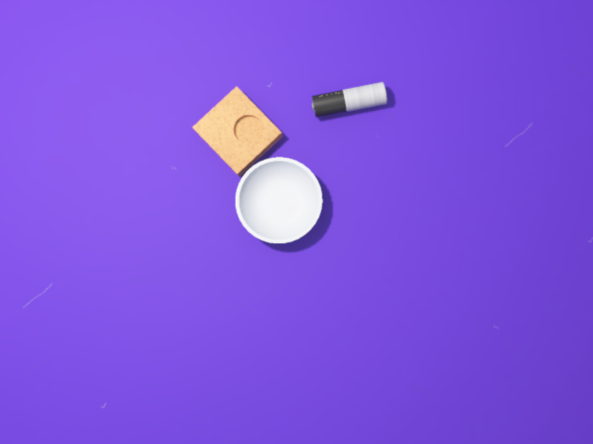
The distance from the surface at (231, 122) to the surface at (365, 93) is 0.130m.
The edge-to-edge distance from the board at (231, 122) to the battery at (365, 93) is 0.036m.
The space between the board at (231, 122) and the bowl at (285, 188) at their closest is 0.008m.
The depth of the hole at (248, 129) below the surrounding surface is 0.005m.
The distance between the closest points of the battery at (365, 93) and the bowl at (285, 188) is 0.050m.
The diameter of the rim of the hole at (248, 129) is 0.028m.
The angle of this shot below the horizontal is 83°.
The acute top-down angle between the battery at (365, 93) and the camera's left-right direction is 11°.
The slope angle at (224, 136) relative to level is 0°.
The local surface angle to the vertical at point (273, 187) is 88°.
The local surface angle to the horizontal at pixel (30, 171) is 0°.
